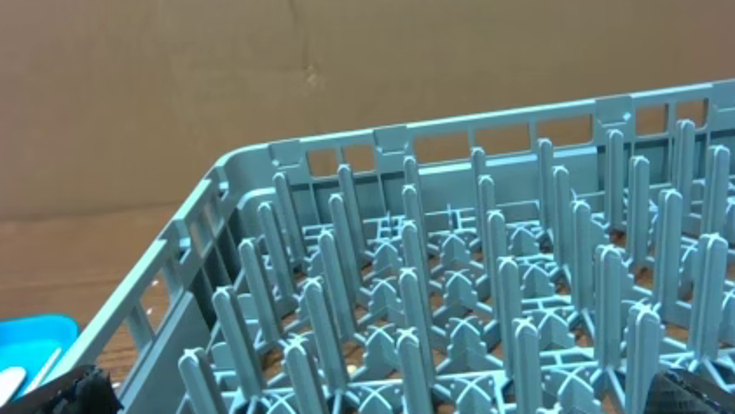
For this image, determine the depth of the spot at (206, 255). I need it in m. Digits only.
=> 0.422
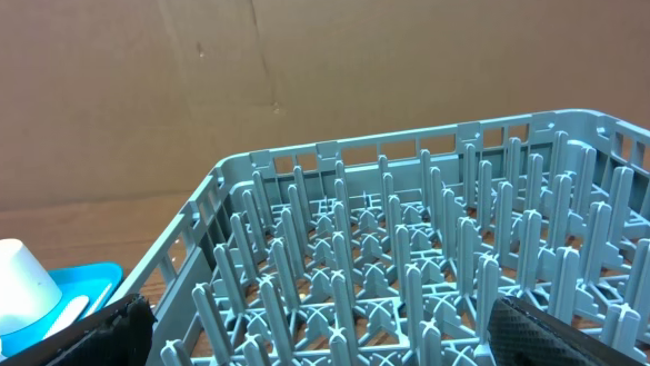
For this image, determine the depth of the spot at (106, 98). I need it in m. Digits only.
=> 0.617
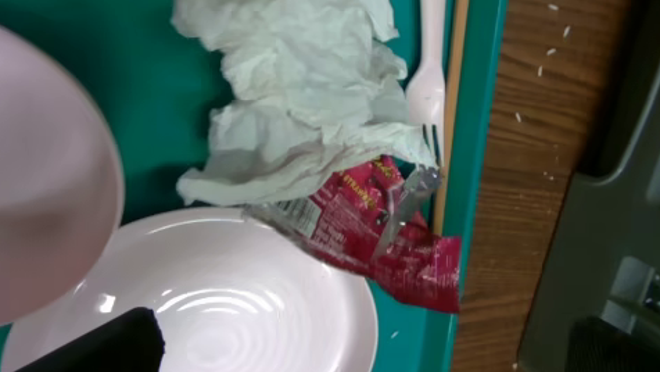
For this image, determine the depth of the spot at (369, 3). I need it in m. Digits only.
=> 0.177
